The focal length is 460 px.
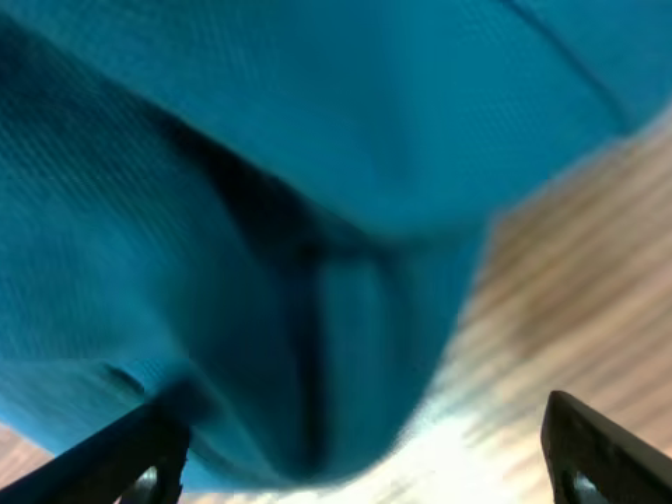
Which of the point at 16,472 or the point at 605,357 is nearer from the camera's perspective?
the point at 605,357

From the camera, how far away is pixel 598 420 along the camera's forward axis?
7.4 cm

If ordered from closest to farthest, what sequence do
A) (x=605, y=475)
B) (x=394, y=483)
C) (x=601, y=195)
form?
(x=605, y=475) → (x=601, y=195) → (x=394, y=483)

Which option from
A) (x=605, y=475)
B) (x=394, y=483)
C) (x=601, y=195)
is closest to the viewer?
(x=605, y=475)

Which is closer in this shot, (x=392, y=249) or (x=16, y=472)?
(x=392, y=249)

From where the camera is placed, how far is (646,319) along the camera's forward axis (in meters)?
0.097

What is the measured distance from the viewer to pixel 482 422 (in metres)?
0.110

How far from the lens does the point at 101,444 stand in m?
0.072

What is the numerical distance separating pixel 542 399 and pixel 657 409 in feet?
0.091

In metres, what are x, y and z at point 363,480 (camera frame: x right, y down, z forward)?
(0.007, 0.061, 0.120)

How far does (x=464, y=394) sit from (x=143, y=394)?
7.1 centimetres

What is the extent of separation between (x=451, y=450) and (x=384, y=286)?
0.170 ft

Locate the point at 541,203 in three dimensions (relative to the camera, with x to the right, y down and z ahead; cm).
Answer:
(4.3, -1.0, 9.3)

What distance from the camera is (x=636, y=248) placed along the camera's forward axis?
93 millimetres

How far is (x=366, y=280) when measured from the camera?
0.304ft

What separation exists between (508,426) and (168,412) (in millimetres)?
79

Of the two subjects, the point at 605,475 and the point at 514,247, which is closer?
the point at 605,475

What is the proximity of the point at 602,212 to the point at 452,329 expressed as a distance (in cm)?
4.1

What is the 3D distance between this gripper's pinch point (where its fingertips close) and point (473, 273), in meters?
0.038

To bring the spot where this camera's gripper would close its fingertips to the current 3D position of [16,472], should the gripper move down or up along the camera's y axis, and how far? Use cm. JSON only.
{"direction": "down", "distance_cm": 2.9}

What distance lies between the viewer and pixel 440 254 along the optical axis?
3.71 inches

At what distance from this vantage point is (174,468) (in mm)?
92

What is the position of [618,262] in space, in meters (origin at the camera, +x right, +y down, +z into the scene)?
(0.062, 0.002, 0.094)

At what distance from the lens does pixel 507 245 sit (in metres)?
0.096

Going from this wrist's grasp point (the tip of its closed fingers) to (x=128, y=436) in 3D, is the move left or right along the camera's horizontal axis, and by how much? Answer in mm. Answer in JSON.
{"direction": "left", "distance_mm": 40}

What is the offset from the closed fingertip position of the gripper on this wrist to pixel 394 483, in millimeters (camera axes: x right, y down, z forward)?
(9, 28, 24)
